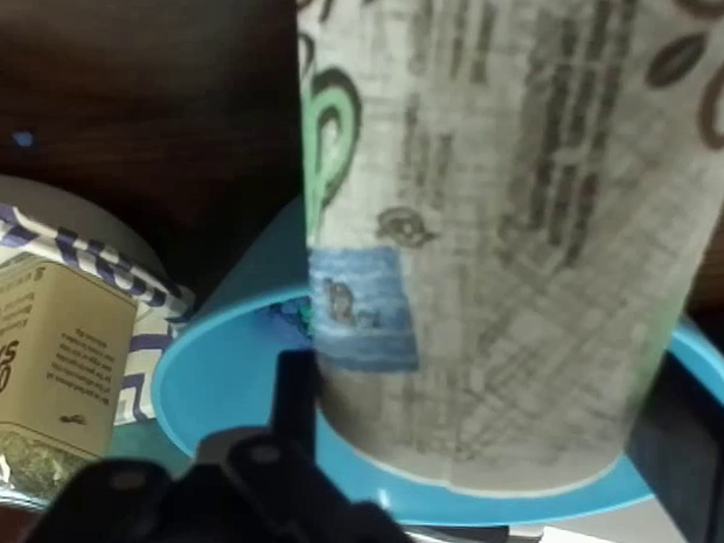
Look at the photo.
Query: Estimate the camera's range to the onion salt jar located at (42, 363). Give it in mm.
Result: 270
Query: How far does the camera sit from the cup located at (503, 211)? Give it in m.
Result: 0.112
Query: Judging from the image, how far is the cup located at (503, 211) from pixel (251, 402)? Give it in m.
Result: 0.212
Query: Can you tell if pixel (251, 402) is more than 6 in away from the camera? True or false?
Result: True.
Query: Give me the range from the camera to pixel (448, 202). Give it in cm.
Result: 11.2
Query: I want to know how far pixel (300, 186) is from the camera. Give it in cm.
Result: 27.2
